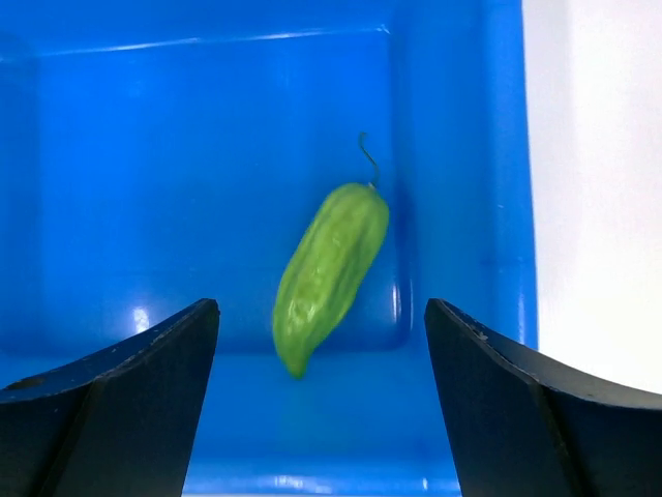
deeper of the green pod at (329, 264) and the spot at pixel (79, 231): spot at pixel (79, 231)
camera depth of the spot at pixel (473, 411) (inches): 4.0
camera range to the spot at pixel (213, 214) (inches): 12.2
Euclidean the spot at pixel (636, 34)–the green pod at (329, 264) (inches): 11.3
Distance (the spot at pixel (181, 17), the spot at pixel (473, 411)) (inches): 12.2
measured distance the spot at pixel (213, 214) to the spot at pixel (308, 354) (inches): 5.1
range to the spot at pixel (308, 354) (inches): 10.3
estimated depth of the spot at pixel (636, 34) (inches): 11.7
